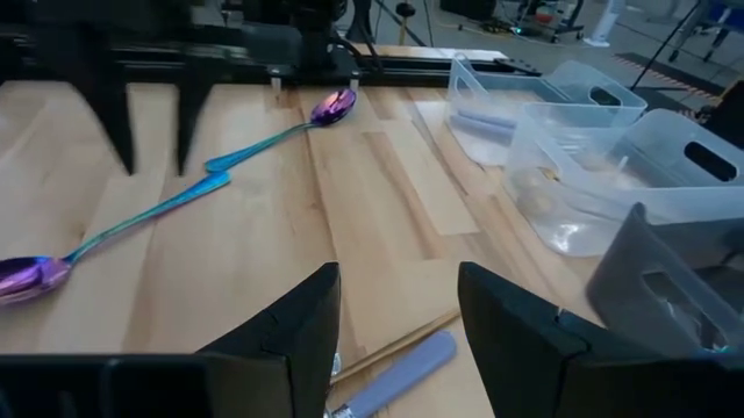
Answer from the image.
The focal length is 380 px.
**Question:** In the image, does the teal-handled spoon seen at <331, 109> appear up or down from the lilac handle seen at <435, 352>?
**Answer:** Up.

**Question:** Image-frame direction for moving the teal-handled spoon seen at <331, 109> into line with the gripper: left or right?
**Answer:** Right.

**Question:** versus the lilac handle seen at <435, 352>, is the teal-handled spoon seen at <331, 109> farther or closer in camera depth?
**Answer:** Farther.

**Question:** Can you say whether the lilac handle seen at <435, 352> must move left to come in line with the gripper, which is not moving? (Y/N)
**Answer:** Y.

